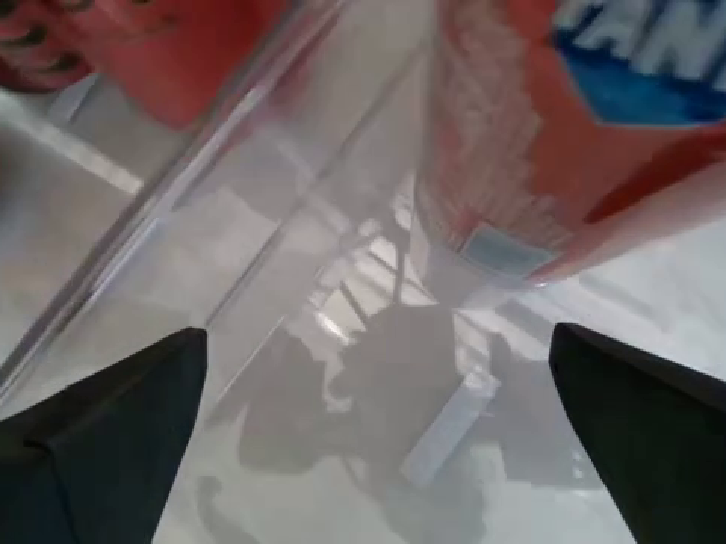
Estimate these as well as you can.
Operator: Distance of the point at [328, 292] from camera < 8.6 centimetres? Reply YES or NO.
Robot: NO
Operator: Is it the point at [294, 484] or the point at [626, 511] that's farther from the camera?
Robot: point at [294, 484]
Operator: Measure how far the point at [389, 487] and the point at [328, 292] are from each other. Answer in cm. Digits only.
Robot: 6.6
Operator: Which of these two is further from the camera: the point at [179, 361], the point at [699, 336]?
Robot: point at [699, 336]
